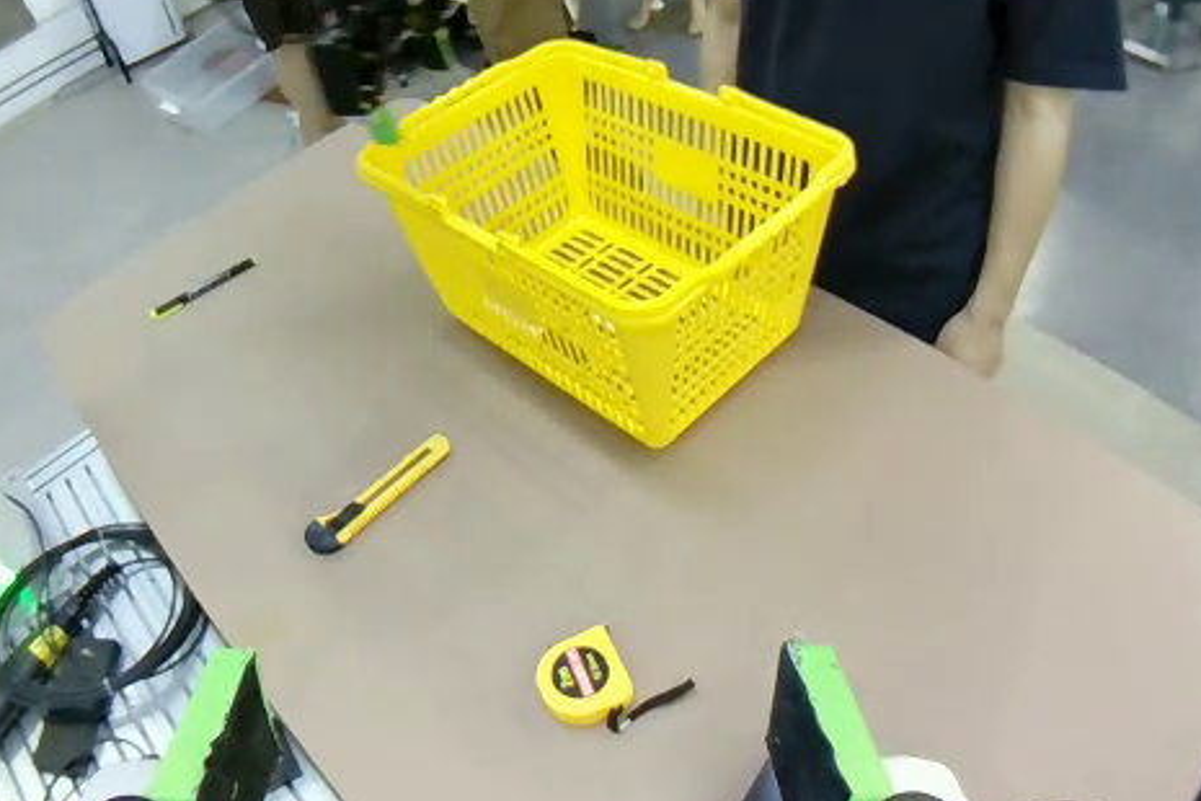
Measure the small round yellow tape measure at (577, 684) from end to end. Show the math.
Actual size: about 5.8 cm
Edges: (543, 701), (622, 662)
Size in the image = sqrt((622 - 543)^2 + (701 - 662)^2) = 88 px
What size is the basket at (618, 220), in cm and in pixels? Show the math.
Actual size: about 37.1 cm
Edges: (448, 93), (796, 325)
Size in the image = sqrt((796 - 448)^2 + (325 - 93)^2) = 418 px
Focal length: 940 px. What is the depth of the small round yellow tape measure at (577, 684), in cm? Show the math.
Distance = focal length * actual size / size in the image = 940 * 5.8 / 88 = 62.0 cm
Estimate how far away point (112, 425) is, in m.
0.895
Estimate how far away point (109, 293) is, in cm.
105.9
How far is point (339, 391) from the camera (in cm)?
86.5
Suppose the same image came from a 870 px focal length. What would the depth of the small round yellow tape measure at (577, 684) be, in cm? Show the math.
Distance = focal length * actual size / size in the image = 870 * 5.8 / 88 = 57.3 cm
